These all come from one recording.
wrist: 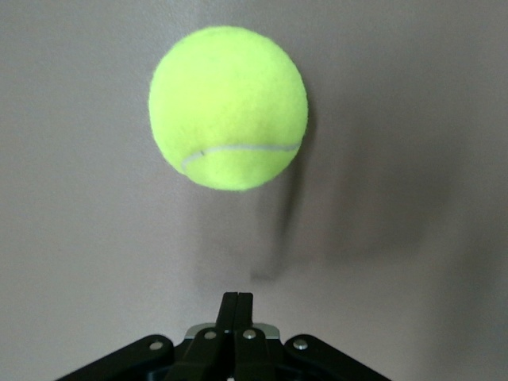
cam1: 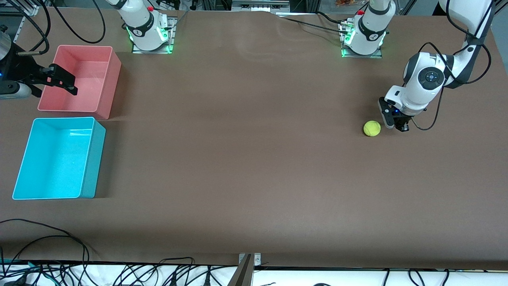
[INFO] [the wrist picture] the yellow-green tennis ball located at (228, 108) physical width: 69 millimeters.
